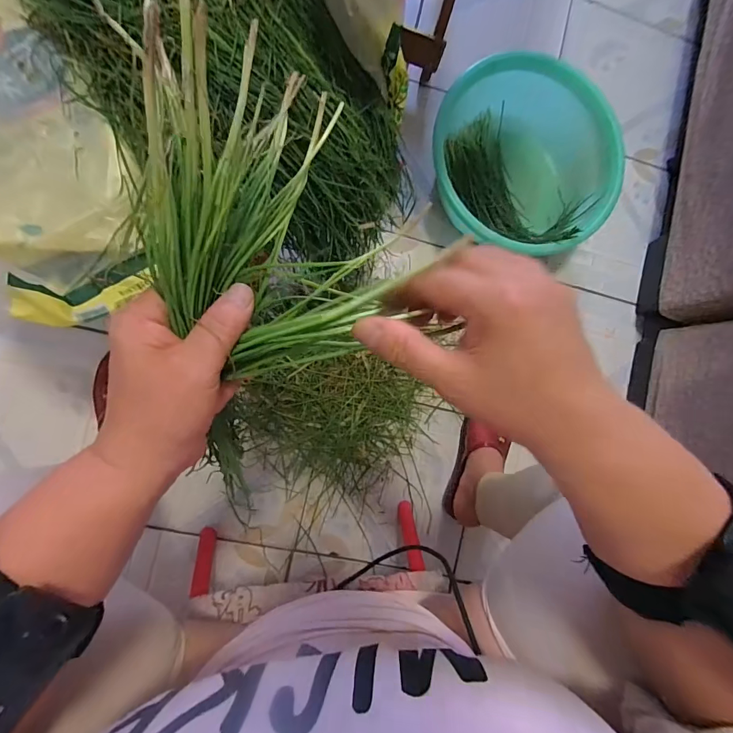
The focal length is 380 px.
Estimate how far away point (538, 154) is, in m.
0.61
